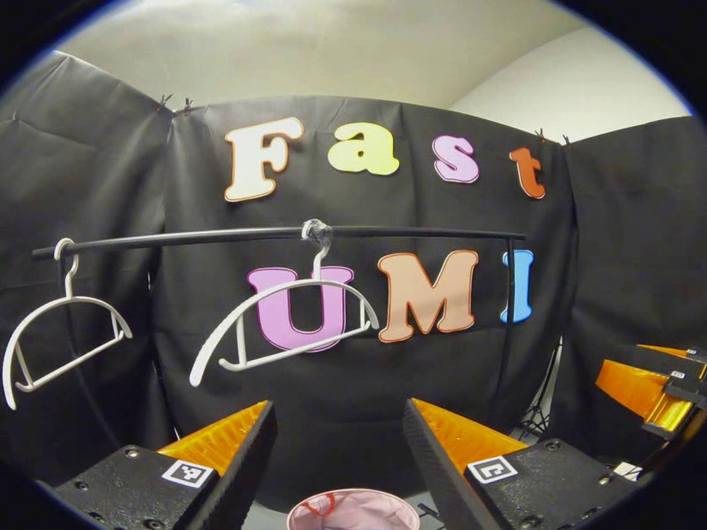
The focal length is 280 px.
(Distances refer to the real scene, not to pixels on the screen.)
est. distance pixel (321,204) to pixel (463,130): 65 cm
range pixel (142,136) to pixel (558,383): 171 cm
depth reading for pixel (518,304): 81 cm
pixel (518,304) ↔ pixel (157,147) distance: 136 cm
